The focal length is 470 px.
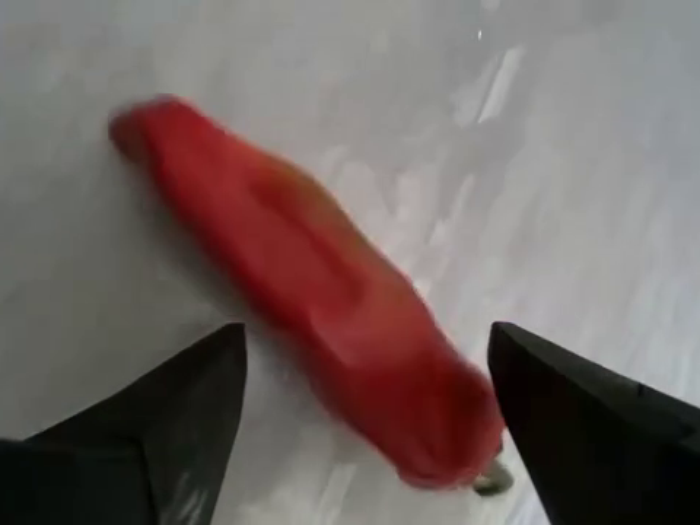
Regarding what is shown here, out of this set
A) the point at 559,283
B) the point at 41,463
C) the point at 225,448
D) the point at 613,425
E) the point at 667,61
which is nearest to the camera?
the point at 41,463

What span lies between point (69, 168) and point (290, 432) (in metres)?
0.093

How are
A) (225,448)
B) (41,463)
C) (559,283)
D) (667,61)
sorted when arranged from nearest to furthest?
(41,463), (225,448), (559,283), (667,61)

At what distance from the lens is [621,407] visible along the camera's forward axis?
6.9cm

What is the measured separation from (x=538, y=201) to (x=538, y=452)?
0.324ft

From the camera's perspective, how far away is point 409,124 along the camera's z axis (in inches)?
6.04

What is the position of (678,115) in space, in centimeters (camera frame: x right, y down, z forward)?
(12.6, -5.6, 18.8)

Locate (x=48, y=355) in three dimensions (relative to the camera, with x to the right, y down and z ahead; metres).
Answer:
(-0.076, 0.023, 0.115)

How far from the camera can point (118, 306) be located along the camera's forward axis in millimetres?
121

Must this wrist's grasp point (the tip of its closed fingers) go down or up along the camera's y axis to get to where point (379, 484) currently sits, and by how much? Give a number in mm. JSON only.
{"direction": "down", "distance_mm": 44}

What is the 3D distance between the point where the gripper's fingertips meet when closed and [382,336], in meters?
0.005

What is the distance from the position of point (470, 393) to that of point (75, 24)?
0.144 m

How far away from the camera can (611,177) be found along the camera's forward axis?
175 mm

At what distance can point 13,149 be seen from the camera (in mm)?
119

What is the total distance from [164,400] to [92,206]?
0.077 m

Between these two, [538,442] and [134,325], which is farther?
[134,325]

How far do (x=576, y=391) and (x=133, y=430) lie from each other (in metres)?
0.066

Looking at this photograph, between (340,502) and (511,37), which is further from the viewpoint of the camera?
(511,37)

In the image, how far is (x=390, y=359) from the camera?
11.2 centimetres

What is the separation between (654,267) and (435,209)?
3.40 inches

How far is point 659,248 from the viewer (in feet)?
0.578

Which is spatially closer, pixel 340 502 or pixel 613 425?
pixel 613 425

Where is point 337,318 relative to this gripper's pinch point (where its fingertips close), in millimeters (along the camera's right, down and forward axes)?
(-7, -6, 2)

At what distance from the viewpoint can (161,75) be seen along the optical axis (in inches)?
5.22

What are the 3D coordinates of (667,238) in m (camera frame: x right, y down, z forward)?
(0.115, -0.009, 0.178)

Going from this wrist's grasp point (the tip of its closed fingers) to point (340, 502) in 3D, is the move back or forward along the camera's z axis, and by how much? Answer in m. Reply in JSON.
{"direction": "forward", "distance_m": 0.021}

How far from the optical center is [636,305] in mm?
170
